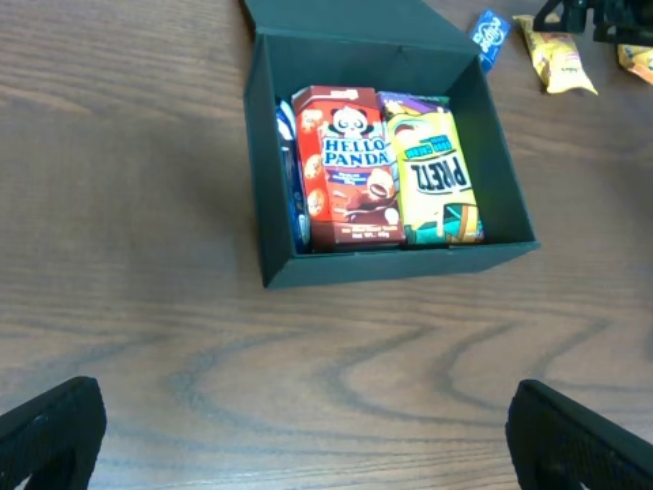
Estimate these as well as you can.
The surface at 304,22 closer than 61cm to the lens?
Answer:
Yes
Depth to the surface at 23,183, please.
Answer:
31.7cm
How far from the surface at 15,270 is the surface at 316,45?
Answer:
28.0cm
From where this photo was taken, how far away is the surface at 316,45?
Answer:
35.2cm
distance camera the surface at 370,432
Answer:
33.8cm
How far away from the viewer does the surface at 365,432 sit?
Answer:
33.6cm
